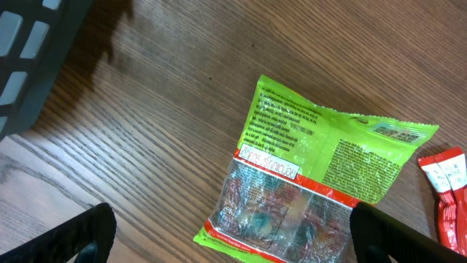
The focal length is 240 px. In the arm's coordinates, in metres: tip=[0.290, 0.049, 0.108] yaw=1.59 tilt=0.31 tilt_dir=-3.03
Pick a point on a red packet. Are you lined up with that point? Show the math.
Red packet: pixel (428, 165)
Where the gripper would land: (237, 154)
Error right in the picture ~ 0.169 m
Error up in the picture ~ -0.010 m
Picture right, in the arm's axes = (cos(yaw), sin(yaw)) = (cos(1.59), sin(1.59)) = (-0.019, 1.000)
Picture up, in the arm's axes = (-sin(yaw), cos(yaw)) = (-1.000, -0.019)
Move = error right * picture right + error up * picture up = 0.169 * (-0.019, 1.000) + (-0.010) * (-1.000, -0.019) = (0.007, 0.169) m
Goal = tip + move = (0.290, 0.049) + (0.007, 0.169) = (0.297, 0.218) m
Distance to move = sqrt(0.007**2 + 0.169**2) = 0.169 m
Lined up (within 0.02 m)? 0.169 >= 0.02, so no
